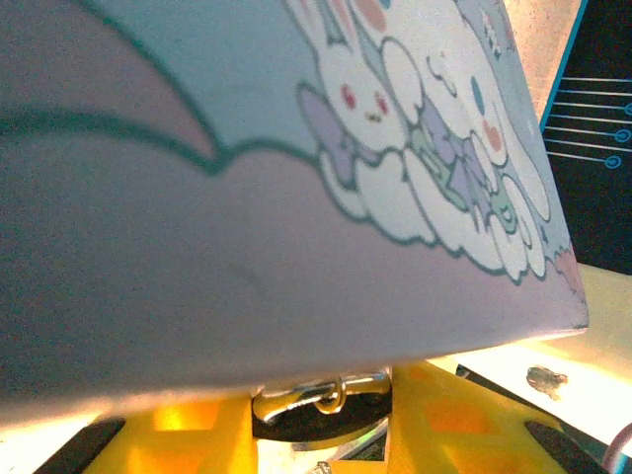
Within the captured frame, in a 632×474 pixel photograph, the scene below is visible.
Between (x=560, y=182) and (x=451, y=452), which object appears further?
(x=560, y=182)

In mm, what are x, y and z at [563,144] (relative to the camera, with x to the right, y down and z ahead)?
(370, -137, 569)

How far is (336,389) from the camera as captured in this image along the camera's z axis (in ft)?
0.279

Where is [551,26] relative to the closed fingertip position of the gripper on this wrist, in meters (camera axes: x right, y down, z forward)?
(0.275, -0.281, 0.352)

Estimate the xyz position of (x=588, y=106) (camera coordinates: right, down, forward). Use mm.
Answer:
(396, -190, 553)

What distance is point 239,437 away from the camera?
0.073m

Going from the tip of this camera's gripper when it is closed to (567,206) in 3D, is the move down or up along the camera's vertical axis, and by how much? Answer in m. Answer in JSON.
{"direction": "up", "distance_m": 0.078}

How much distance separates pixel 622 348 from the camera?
0.318 metres

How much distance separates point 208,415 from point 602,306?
398mm

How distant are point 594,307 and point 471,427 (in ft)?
1.181

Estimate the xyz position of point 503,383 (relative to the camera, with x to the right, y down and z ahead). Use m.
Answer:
(0.200, 0.157, 0.407)

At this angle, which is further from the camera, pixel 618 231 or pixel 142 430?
pixel 618 231

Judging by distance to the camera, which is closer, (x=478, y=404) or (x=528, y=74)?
(x=478, y=404)

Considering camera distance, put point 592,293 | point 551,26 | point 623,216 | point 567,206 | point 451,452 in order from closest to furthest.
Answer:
point 451,452 < point 592,293 < point 551,26 < point 623,216 < point 567,206

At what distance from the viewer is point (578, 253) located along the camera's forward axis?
0.548 m

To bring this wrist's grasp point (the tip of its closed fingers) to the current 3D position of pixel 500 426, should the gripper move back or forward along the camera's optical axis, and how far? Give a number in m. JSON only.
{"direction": "back", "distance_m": 0.028}

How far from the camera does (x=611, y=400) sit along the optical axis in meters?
0.325

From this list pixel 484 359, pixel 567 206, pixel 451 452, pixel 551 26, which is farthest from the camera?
pixel 567 206

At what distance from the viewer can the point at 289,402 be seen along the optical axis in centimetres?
8.4

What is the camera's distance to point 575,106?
22.14 inches

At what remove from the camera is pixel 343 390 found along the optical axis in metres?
0.085

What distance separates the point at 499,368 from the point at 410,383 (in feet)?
1.257

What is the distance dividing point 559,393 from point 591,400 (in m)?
0.026

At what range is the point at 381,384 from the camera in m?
0.087

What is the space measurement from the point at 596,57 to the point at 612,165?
0.528 feet

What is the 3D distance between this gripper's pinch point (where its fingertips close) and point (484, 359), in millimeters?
378
